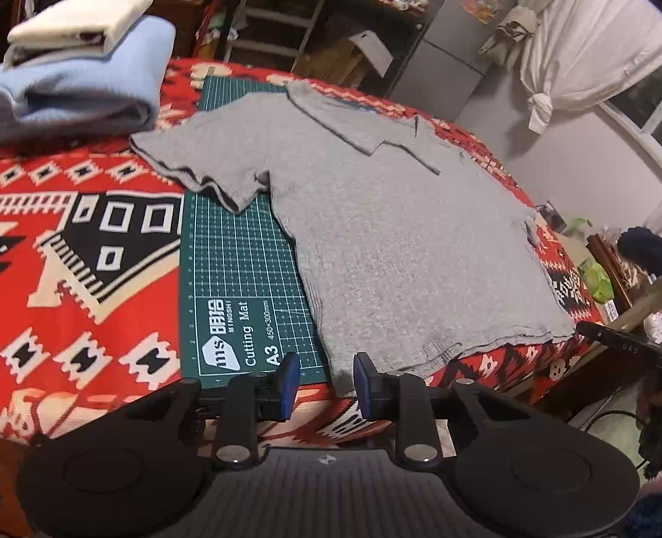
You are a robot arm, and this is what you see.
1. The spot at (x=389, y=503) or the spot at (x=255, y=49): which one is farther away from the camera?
My answer is the spot at (x=255, y=49).
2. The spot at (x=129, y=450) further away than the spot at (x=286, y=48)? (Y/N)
N
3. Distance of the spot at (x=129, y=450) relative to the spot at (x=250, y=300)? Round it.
That's roughly 6 inches.
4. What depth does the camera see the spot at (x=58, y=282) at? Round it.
Approximately 6 inches.
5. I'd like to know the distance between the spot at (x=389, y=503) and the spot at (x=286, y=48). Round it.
The distance is about 82 inches.
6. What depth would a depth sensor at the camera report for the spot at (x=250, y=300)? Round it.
It's roughly 8 inches from the lens.
